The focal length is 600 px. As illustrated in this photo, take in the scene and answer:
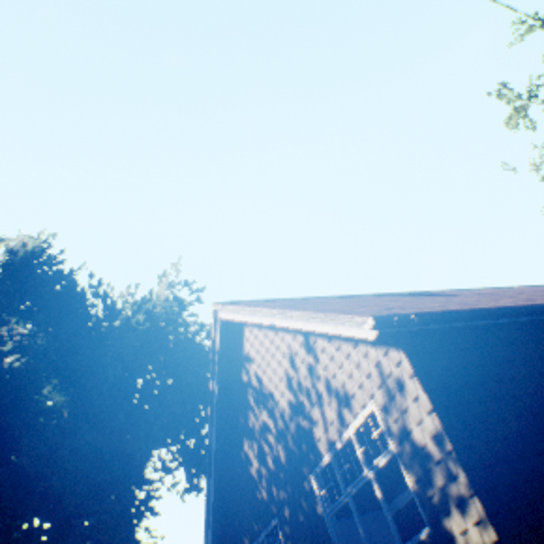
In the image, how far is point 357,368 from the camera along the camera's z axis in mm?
10016

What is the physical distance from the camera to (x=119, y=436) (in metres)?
31.6

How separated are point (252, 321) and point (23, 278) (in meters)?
21.5

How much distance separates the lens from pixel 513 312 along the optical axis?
379 inches

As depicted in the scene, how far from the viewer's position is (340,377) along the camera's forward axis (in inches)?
414

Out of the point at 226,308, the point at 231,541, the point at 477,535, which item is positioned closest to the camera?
the point at 477,535

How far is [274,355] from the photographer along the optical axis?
1295 cm

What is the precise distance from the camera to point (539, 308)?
9868 millimetres

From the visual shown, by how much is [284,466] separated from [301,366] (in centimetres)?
238

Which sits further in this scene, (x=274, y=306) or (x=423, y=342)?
(x=274, y=306)

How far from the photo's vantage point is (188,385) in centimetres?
3156

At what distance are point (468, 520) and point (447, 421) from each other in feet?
4.10

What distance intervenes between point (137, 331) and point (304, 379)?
19.7m

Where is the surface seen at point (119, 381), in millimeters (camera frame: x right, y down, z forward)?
(-7734, 5599, 30470)

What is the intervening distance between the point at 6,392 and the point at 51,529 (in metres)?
6.65

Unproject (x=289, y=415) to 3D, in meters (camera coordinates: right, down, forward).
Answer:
(0.36, 2.96, 12.37)

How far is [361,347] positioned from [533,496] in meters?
3.24

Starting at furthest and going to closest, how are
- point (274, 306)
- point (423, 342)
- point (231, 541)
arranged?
1. point (231, 541)
2. point (274, 306)
3. point (423, 342)

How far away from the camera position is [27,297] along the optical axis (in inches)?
1169

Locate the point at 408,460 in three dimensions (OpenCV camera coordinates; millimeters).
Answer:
(1987, 2769, 8862)

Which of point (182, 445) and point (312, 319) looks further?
point (182, 445)

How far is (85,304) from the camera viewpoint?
1231 inches

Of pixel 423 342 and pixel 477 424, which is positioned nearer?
pixel 477 424
